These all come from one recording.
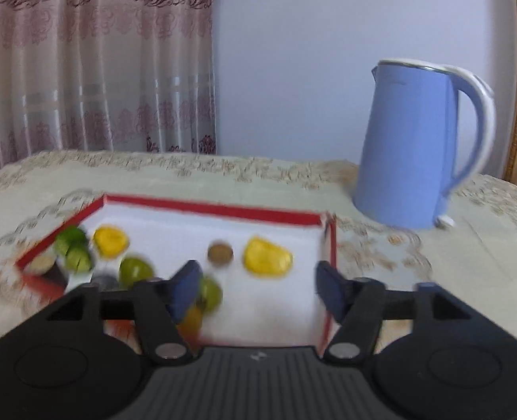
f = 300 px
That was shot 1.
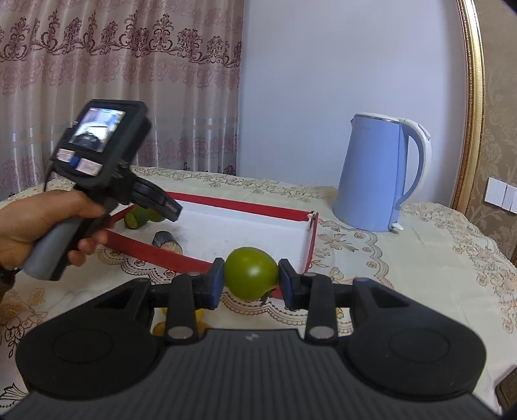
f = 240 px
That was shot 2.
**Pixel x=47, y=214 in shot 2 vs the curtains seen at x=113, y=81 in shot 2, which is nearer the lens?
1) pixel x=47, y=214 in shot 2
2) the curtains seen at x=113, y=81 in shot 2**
1

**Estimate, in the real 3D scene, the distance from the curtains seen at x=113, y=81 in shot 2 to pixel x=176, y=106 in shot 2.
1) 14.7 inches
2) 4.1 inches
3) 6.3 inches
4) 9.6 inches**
1

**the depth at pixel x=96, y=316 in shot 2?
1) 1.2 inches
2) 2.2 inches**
2

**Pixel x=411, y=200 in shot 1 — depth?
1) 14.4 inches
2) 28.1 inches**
1

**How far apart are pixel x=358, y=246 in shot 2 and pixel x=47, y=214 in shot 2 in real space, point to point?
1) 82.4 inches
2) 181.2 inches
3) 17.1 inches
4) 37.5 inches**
3

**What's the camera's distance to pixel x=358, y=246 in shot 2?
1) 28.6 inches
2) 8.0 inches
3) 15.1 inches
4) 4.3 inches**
3

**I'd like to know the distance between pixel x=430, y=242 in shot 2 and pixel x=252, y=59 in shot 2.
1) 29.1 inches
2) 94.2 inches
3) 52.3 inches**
3

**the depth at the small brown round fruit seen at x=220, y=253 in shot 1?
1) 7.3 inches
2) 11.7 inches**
2

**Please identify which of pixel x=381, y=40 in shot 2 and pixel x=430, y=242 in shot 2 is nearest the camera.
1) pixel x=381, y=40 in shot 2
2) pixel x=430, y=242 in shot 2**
2

